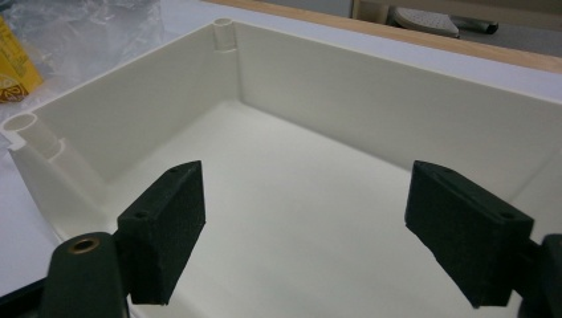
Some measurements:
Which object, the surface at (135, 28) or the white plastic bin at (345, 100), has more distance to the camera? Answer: the surface at (135, 28)
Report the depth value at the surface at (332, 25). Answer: 455 mm
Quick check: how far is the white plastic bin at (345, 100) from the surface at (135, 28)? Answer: 280 mm
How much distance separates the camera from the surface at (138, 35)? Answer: 352 mm
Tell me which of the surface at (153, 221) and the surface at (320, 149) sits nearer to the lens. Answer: the surface at (153, 221)
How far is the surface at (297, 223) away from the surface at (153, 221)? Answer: 144 mm
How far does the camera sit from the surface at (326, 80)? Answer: 233 mm
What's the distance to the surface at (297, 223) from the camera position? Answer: 199 mm
